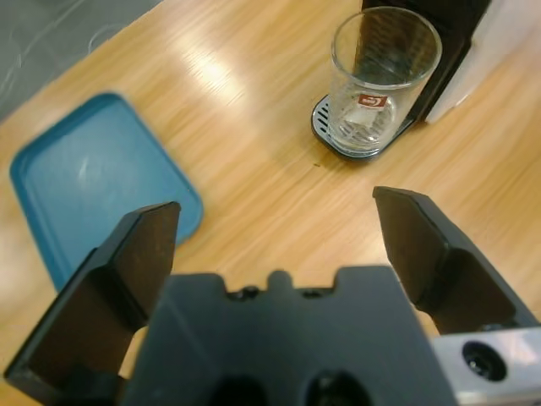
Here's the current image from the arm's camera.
| depth of pixel column 274, row 208 | 26 centimeters |
| pixel column 343, row 101 vs pixel column 242, row 74 nearer | Pixel column 343, row 101 |
| pixel column 194, row 106 vs pixel column 239, row 219 depth delta | 5 centimeters |
| point-to-point distance pixel column 194, row 106–pixel column 242, row 74 | 7 centimeters |
| depth diff pixel column 13, row 293 - pixel column 87, row 349 | 20 centimeters |
